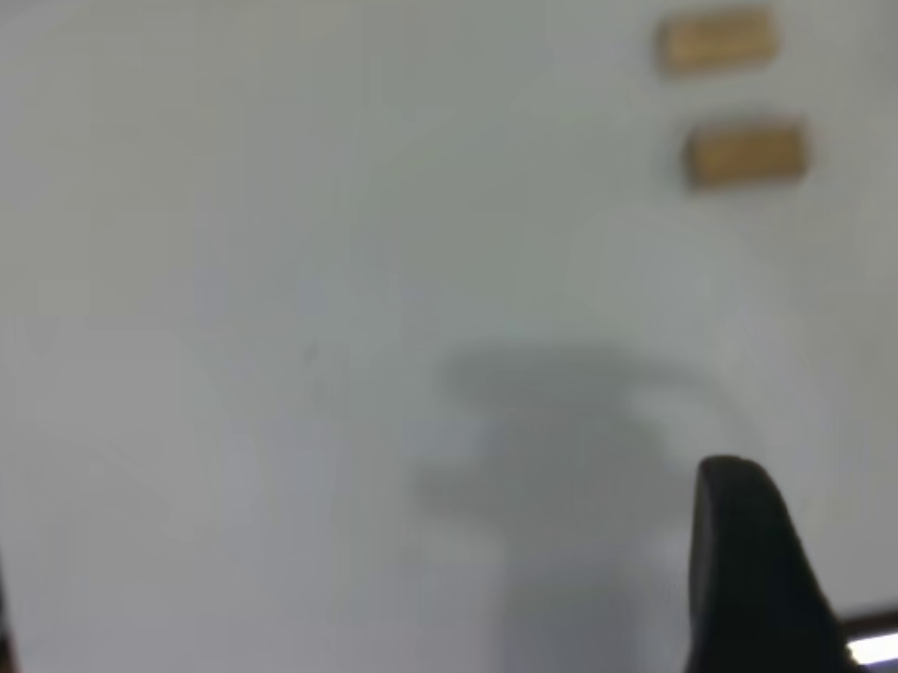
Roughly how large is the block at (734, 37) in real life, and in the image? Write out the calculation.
True span: about 6.6 cm
Endpoints: (661, 48), (776, 32)
Span in pixels = sqrt((776 - 661)^2 + (48 - 32)^2) = 116 px
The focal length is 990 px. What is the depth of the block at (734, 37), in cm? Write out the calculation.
Depth = focal length * true span / span in pixels = 990 * 6.6 / 116 = 56.3 cm
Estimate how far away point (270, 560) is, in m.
0.597
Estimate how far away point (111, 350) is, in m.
0.623
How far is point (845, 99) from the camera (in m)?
0.587
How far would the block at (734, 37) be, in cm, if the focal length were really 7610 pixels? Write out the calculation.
Depth = focal length * true span / span in pixels = 7610 * 6.6 / 116 = 433.0 cm
